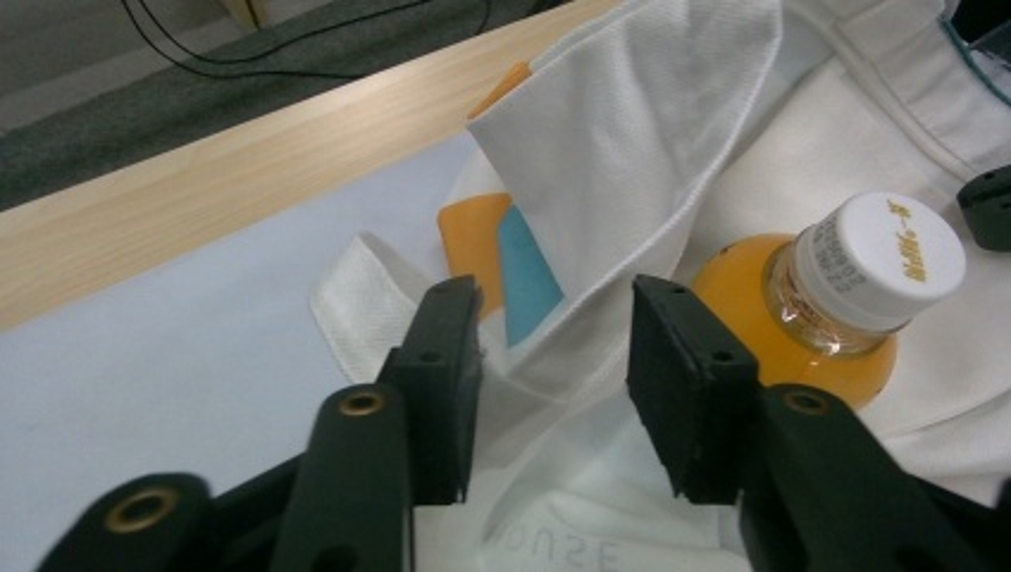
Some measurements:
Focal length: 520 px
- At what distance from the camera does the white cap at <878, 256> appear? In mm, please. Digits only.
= 115
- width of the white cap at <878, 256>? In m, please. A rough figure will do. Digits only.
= 0.03
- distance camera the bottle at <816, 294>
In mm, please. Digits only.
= 125
